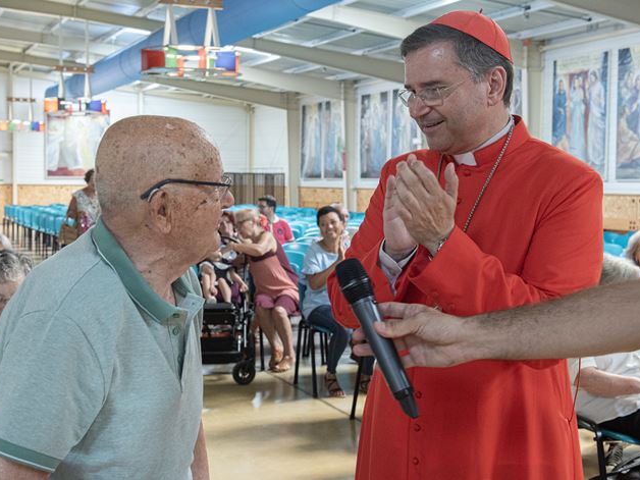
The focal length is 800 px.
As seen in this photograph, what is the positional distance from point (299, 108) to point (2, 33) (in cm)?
868

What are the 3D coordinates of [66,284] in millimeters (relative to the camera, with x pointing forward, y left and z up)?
(1225, 392, -69)

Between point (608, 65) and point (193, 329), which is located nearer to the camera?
point (193, 329)

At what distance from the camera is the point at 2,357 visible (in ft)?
4.02

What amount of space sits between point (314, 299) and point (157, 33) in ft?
32.2

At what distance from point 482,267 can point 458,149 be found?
405mm

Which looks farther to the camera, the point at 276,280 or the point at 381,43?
the point at 381,43

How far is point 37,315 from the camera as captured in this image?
119cm

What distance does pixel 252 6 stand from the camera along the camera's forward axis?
33.6ft

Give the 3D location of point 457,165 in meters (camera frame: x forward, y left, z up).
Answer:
(1.78, -0.30, 0.17)

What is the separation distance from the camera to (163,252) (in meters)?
1.39

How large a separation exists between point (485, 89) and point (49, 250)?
16283 mm

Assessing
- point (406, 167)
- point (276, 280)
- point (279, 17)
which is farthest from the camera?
point (279, 17)

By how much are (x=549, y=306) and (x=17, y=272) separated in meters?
2.18

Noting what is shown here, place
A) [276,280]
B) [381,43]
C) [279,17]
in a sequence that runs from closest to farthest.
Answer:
[276,280] → [279,17] → [381,43]

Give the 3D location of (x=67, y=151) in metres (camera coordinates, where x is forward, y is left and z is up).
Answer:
(26.45, 8.43, 2.96)

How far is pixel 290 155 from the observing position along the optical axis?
947 inches

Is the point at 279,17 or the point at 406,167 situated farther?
the point at 279,17

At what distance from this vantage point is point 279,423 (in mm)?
5413

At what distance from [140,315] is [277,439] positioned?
155 inches

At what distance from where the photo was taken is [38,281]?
124 centimetres

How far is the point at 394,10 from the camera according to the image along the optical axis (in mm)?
13913

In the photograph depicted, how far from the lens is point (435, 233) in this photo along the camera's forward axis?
4.67 feet
